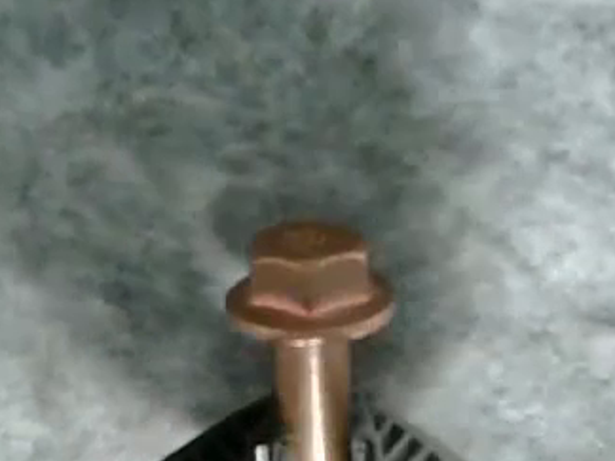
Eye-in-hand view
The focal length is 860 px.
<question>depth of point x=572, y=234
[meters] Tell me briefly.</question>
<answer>0.111 meters from the camera.</answer>
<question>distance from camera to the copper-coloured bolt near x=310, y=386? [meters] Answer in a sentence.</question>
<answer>The copper-coloured bolt near x=310, y=386 sits about 0.103 meters away.</answer>
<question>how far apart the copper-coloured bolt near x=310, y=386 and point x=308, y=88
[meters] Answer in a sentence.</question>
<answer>It comes to 0.036 meters.</answer>
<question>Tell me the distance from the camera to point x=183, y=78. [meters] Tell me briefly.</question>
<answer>0.104 meters from the camera.</answer>
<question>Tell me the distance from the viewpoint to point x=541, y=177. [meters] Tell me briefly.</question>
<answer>Looks like 0.109 meters.</answer>
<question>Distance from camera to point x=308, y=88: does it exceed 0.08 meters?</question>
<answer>yes</answer>
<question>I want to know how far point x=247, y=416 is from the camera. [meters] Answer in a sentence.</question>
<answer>It's roughly 0.112 meters from the lens.</answer>
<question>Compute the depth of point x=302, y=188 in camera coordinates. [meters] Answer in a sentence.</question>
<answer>It's roughly 0.108 meters from the lens.</answer>
